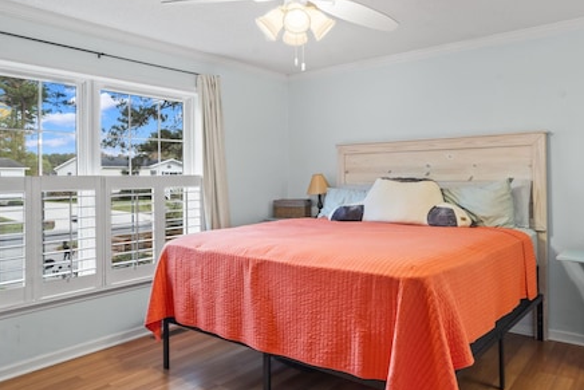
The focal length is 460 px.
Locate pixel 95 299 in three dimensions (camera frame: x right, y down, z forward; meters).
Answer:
(-1.39, 0.75, 3.43)

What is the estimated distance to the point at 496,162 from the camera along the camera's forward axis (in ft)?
11.2

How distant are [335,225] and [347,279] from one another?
1.41 m

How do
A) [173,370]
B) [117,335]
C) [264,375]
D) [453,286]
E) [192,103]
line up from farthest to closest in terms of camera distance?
[192,103]
[117,335]
[173,370]
[264,375]
[453,286]

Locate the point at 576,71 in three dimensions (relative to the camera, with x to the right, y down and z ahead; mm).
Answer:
(2030, -878, 3073)

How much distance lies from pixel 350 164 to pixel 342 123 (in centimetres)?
43

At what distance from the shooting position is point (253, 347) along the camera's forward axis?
236cm

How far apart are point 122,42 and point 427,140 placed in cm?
255

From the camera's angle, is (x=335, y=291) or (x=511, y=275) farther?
(x=511, y=275)

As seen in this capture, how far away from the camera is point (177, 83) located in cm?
394

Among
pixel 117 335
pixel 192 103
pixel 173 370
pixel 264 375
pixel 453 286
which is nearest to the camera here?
pixel 453 286

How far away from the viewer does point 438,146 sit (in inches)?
147

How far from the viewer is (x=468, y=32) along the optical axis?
11.0 ft

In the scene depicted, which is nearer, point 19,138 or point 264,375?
point 264,375

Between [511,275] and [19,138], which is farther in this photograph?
[19,138]

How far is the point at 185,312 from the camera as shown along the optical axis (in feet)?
9.14

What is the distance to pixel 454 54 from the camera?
3667mm

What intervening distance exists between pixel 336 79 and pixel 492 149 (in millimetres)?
1740

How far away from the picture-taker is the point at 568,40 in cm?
310

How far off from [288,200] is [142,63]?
1860 millimetres

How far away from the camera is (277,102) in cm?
487

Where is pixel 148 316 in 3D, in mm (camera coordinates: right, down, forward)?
(-869, 743, 2888)

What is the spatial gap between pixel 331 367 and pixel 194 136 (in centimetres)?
268
